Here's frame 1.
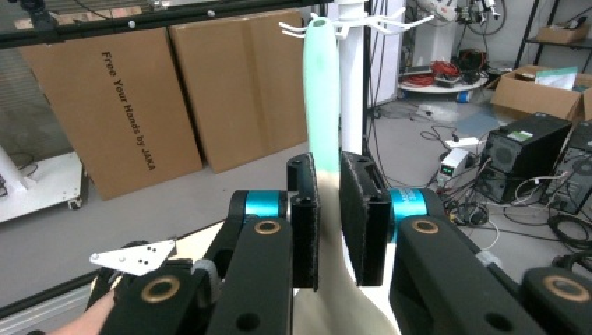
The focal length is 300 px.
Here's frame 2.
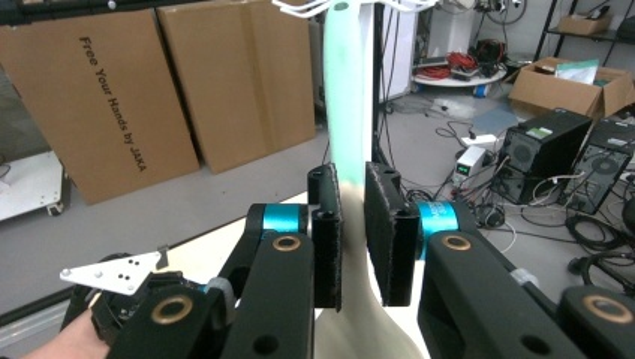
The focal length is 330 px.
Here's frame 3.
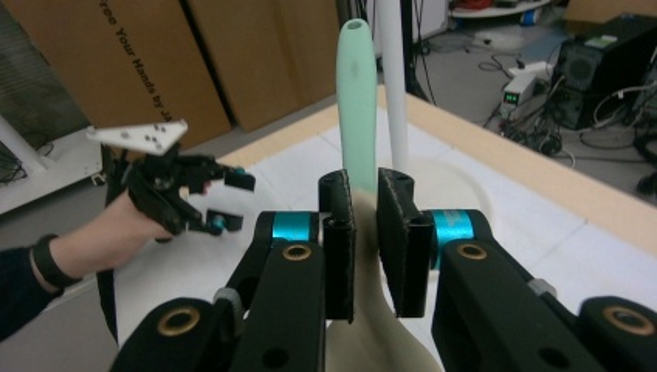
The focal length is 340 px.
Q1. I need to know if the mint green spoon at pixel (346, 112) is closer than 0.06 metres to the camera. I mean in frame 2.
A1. nope

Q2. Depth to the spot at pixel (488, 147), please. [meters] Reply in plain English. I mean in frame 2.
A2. It's roughly 1.95 metres from the lens.

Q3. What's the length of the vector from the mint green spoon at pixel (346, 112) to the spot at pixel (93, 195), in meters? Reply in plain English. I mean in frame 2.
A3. Around 2.03 metres.

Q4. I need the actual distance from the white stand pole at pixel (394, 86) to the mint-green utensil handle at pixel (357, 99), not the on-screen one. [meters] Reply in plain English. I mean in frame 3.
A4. About 0.22 metres, straight-line.

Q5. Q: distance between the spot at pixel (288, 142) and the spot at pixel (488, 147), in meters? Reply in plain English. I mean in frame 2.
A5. Close to 1.24 metres.

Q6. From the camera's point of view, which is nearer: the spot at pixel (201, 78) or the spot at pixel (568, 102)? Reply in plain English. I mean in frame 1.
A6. The nearer one is the spot at pixel (201, 78).

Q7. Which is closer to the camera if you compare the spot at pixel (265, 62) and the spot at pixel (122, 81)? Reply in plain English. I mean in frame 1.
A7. The spot at pixel (122, 81), I think.

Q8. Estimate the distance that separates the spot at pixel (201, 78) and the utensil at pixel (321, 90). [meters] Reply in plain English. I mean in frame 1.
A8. Straight line: 1.70 metres.

